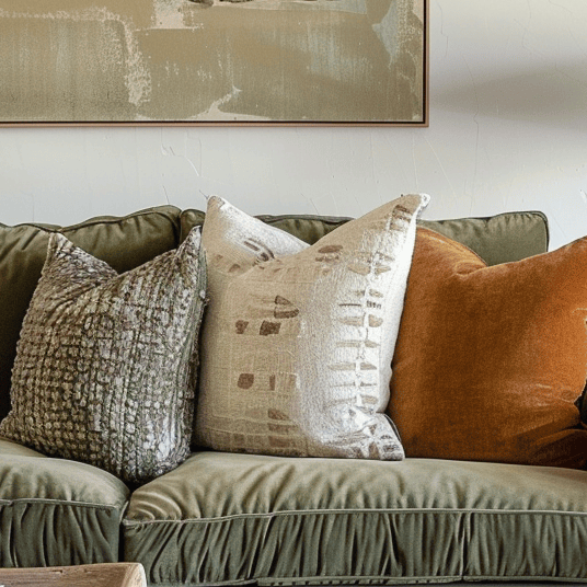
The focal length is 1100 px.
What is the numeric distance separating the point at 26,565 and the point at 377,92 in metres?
1.49

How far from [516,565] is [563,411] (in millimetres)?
353

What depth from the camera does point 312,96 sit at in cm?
271

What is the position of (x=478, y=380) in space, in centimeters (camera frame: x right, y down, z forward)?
(34, 16, 198)

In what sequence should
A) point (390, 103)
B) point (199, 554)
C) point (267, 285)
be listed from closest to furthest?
point (199, 554) < point (267, 285) < point (390, 103)

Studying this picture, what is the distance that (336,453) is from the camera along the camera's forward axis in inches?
76.9

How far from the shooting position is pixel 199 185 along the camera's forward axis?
108 inches

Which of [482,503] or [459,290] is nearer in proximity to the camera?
[482,503]

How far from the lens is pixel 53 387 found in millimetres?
1922

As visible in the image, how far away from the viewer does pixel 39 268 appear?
2315mm

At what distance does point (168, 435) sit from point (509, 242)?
0.89m

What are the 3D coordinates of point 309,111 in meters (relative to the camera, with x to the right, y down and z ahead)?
(0.04, -0.45, 2.71)

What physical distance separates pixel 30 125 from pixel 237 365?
41.5 inches

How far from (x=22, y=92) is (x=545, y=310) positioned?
1442 millimetres

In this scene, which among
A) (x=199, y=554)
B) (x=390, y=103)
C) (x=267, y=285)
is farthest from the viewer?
(x=390, y=103)

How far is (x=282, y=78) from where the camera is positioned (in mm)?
2707

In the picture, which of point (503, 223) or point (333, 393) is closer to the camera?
point (333, 393)

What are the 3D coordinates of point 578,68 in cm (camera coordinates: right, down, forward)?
(71, -56, 271)

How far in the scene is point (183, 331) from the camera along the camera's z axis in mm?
1953

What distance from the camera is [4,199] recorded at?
9.04 ft

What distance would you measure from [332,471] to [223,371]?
328mm

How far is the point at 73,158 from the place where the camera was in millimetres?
2746

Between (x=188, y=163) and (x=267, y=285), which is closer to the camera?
(x=267, y=285)
